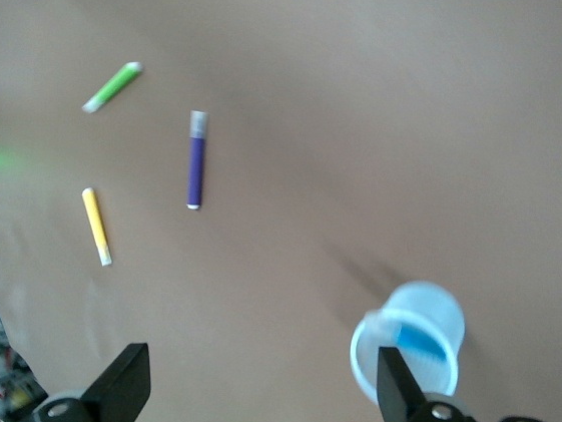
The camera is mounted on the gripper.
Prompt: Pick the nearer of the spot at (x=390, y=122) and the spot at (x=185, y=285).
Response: spot at (x=390, y=122)

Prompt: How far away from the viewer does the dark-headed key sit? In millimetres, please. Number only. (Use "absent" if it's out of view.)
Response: absent

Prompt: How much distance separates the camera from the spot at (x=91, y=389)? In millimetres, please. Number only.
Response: 118

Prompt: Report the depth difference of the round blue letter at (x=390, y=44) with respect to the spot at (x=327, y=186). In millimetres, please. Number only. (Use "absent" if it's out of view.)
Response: absent

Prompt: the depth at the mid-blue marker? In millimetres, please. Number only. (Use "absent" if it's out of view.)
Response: 526

